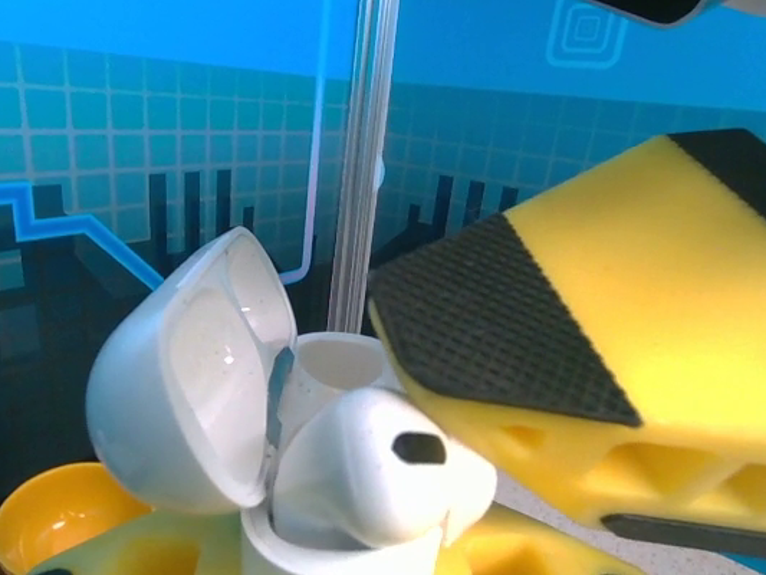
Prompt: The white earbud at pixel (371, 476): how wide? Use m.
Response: 0.016

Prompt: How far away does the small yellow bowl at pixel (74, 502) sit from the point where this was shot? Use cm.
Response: 44.8

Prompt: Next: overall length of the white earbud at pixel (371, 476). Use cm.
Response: 2.3

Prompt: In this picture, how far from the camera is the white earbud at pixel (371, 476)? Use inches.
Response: 2.1

